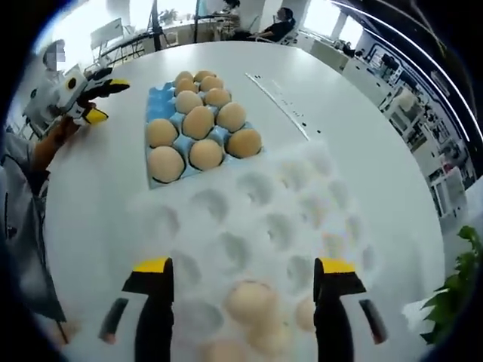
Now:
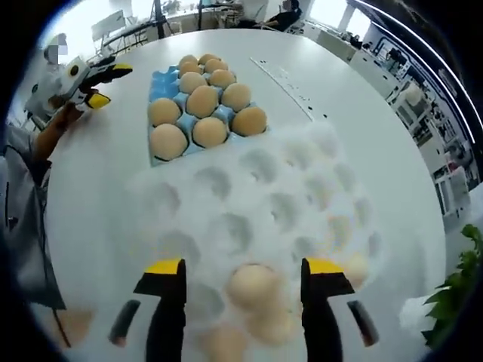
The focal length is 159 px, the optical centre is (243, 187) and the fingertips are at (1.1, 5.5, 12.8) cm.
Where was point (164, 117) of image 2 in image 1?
[162, 139]
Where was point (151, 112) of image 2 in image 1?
[148, 133]
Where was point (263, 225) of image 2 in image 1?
[259, 245]
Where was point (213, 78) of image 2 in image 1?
[208, 97]
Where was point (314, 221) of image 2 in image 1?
[309, 239]
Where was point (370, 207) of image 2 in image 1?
[363, 225]
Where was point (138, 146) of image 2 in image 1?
[136, 165]
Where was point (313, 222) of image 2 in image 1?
[308, 240]
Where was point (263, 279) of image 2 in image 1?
[259, 295]
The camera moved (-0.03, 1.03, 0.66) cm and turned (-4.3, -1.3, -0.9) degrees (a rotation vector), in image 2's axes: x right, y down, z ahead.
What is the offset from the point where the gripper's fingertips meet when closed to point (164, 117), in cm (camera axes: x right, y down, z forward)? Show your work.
In image 1: (162, 139)
Lens distortion: too large to triangulate
Estimated depth ≈ 16.5 cm
Right of the camera ≈ -9.7 cm
Down from the camera ≈ -8.6 cm
Offset = (right, down, depth) − fingertips = (-9.7, -8.6, 16.5) − (1.1, 5.5, 12.8) = (-10.8, -14.1, 3.7) cm
Is that point where the fingertips would close? no
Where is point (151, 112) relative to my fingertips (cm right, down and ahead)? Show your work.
In image 1: (148, 133)
Lens distortion: too large to triangulate
Estimated depth ≈ 16.2 cm
Right of the camera ≈ -11.8 cm
Down from the camera ≈ -9.5 cm
Offset = (right, down, depth) − fingertips = (-11.8, -9.5, 16.2) − (1.1, 5.5, 12.8) = (-12.9, -15.0, 3.4) cm
Is that point where the fingertips would close? no
